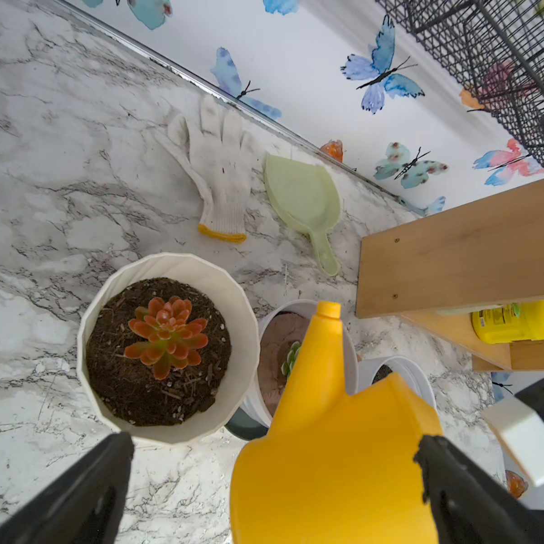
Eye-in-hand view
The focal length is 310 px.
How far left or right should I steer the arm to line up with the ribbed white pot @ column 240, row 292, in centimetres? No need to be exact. 3 to the left
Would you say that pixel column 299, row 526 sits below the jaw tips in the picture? yes
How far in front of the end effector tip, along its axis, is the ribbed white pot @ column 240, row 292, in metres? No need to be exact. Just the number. 0.18
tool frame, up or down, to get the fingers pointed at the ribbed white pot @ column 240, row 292 down
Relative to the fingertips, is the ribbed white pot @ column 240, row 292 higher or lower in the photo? higher
